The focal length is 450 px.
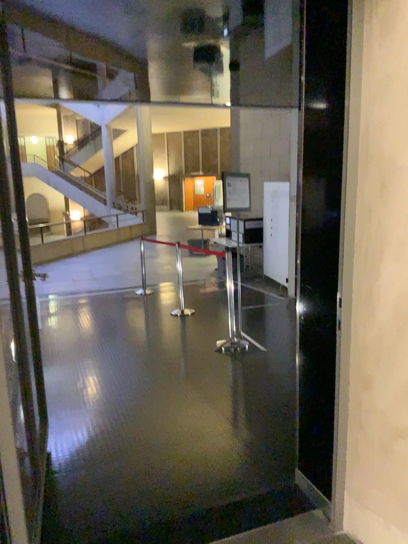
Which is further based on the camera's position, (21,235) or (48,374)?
(48,374)

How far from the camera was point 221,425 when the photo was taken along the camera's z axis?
300cm

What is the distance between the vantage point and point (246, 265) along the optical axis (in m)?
4.68

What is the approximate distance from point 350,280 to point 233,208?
2920 millimetres

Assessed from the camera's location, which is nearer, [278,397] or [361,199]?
[361,199]

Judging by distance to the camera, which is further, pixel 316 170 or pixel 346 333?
pixel 316 170

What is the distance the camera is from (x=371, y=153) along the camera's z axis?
5.47 ft

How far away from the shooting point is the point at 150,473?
2.49 meters

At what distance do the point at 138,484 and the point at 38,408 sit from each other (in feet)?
2.20

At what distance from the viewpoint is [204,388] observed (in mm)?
3631

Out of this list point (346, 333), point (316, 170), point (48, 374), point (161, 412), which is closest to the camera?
point (346, 333)

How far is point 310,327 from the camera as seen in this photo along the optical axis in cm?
216

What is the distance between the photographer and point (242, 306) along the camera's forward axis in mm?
4680

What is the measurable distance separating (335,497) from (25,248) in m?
1.86

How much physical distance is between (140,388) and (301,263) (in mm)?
1956

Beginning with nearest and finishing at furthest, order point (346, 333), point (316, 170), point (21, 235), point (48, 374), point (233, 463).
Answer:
point (346, 333), point (316, 170), point (21, 235), point (233, 463), point (48, 374)

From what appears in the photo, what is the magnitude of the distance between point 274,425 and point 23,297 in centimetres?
178

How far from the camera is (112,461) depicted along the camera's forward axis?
261cm

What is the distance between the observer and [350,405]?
6.25ft

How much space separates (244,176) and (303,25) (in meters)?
2.67

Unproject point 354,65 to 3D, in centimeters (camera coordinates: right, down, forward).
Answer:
(56, -74, 166)

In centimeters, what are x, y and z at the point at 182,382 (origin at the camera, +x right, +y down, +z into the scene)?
(-17, 98, 377)

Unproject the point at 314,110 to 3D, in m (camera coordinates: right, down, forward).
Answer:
(0.48, -0.67, 1.94)
